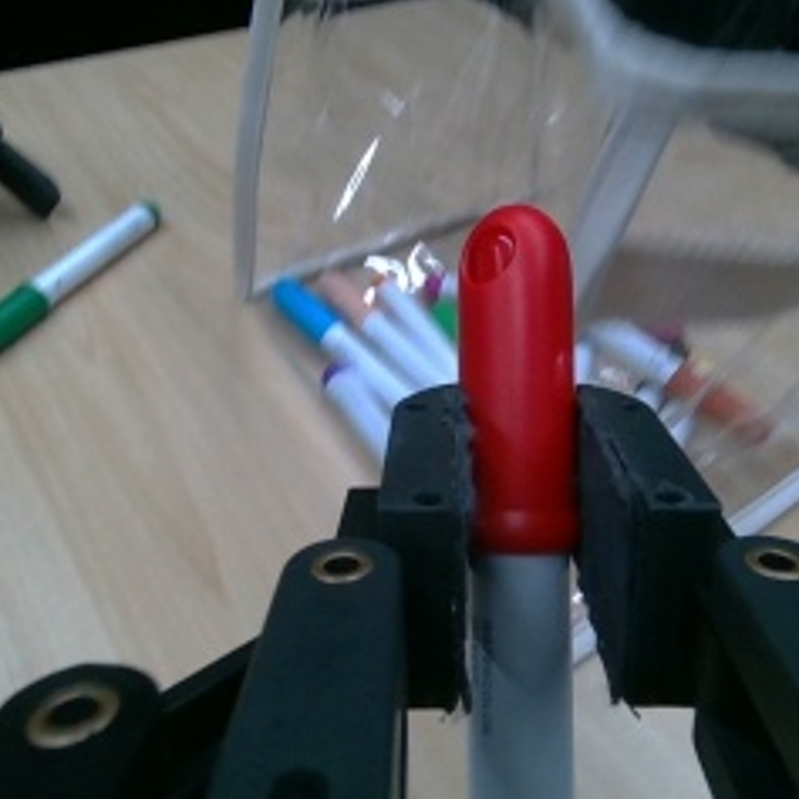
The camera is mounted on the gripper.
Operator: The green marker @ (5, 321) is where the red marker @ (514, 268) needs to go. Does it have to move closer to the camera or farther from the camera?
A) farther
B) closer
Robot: A) farther
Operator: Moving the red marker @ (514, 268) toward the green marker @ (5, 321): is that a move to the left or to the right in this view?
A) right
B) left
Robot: B) left
